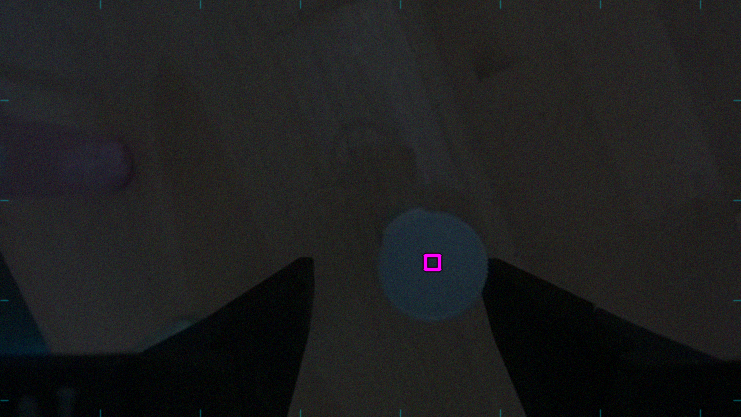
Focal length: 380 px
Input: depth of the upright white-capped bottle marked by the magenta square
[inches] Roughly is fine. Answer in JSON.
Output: {"estimate_in": 3}
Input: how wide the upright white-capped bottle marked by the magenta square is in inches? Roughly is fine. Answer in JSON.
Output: {"estimate_in": 1}
